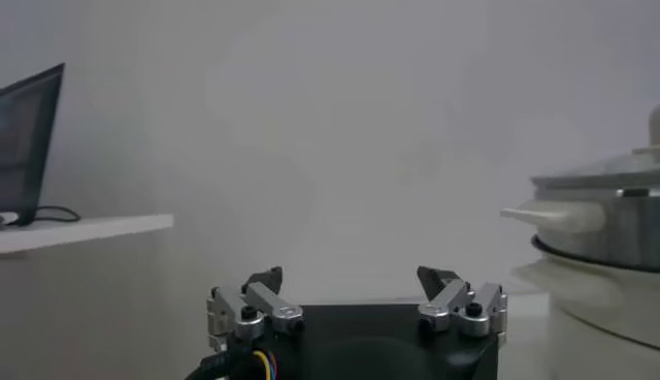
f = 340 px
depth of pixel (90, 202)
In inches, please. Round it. 28 inches
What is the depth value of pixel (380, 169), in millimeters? 648 millimeters
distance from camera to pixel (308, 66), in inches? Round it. 26 inches
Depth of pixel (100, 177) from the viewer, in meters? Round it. 0.71 meters
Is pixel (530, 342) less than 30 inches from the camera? yes
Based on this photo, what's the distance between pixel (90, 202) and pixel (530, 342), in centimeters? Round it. 84 centimeters
